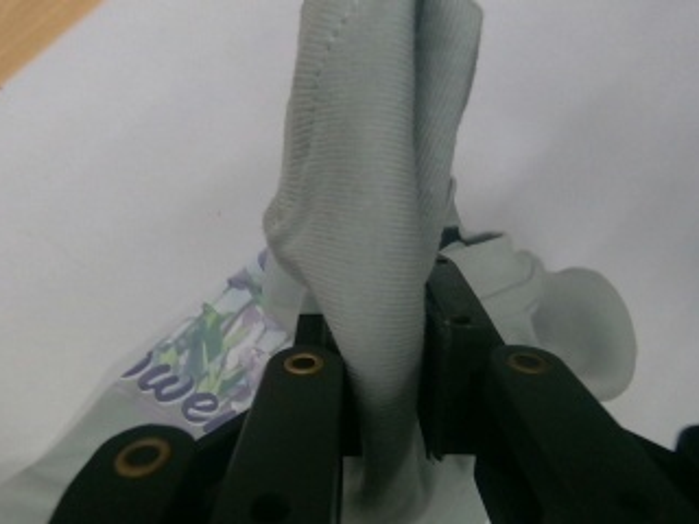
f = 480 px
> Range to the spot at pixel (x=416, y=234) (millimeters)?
Approximately 77 mm.
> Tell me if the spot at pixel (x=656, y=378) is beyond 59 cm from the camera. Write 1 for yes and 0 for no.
0
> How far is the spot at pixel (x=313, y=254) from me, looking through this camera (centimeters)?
Approximately 8.3 cm.
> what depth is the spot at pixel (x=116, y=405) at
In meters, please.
Approximately 0.260 m.
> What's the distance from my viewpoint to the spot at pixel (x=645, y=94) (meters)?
Approximately 0.297 m.
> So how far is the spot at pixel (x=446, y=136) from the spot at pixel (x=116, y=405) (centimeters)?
Approximately 25.2 cm.
